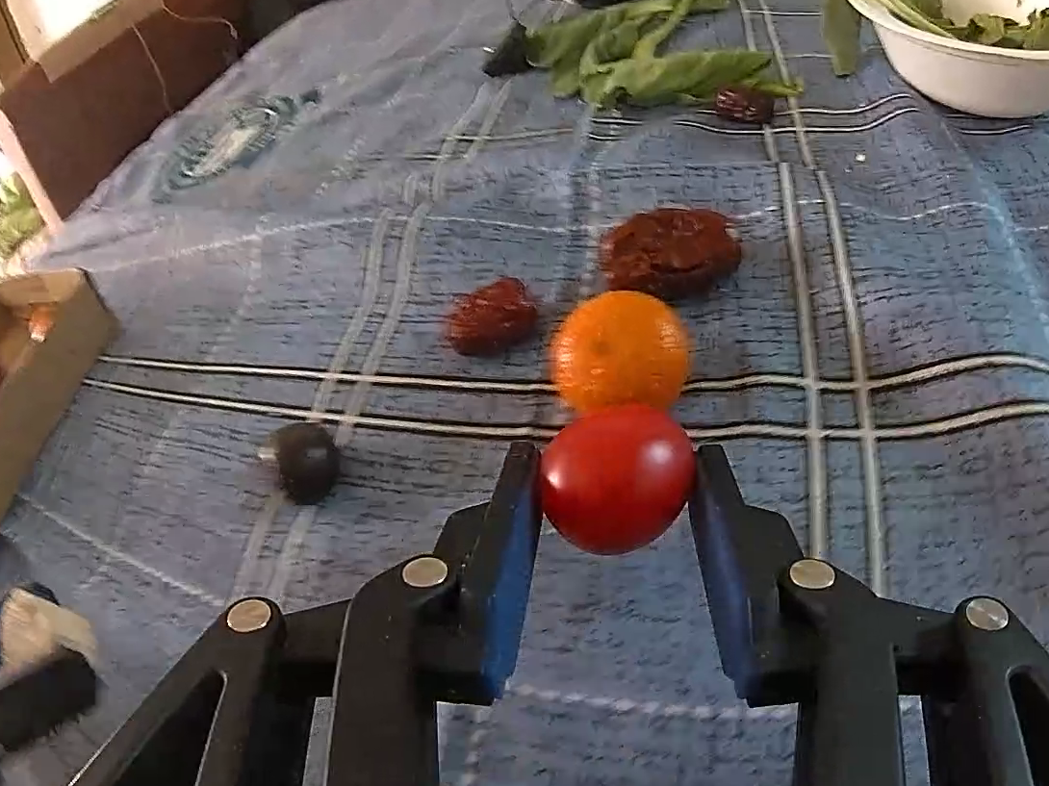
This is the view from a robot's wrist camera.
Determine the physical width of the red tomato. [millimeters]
29 mm
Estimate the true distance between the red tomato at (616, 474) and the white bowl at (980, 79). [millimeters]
234 mm
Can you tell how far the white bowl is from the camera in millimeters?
210 mm
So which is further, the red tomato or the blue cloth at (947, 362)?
The blue cloth
